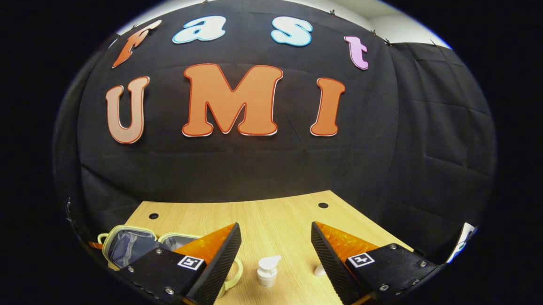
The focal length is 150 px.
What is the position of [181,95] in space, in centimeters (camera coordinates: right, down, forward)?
(-32.7, -24.0, 44.5)

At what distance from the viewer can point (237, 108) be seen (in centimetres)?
52.7

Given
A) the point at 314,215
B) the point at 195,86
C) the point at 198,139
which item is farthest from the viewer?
the point at 314,215

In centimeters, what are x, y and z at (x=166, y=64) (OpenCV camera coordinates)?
(-39.7, -38.8, 36.6)

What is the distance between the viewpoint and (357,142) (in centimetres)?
77.1

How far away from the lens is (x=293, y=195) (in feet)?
2.564

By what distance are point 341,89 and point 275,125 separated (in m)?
0.399

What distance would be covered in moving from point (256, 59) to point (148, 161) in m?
0.653

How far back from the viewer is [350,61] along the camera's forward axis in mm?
576

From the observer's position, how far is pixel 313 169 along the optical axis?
746 millimetres

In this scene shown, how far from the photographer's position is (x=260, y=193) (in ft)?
2.334

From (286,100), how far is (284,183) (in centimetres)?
44.0

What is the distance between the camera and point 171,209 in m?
0.573

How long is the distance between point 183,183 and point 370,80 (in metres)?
1.180

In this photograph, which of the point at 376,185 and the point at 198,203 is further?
the point at 376,185

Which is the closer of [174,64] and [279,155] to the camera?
[174,64]

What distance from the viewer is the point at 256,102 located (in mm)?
538
